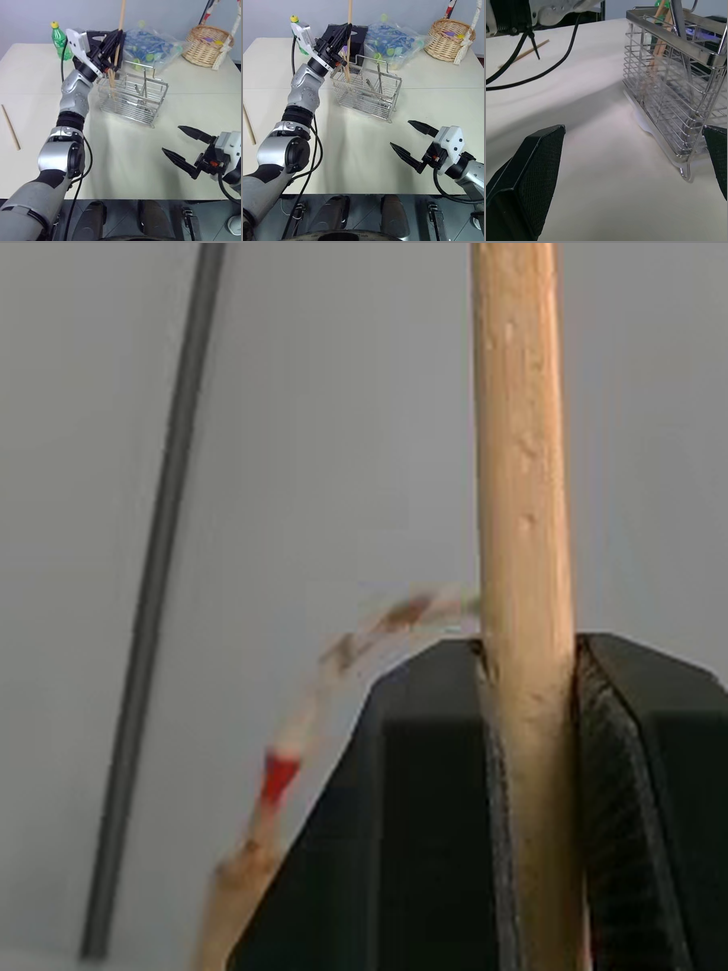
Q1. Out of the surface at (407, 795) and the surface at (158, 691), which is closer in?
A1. the surface at (407, 795)

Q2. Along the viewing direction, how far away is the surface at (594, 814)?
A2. 8.0 cm

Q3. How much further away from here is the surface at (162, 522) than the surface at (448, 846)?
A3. 88.9 cm

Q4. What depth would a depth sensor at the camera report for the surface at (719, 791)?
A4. 7.1 cm

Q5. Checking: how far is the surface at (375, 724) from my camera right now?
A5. 7.9 cm

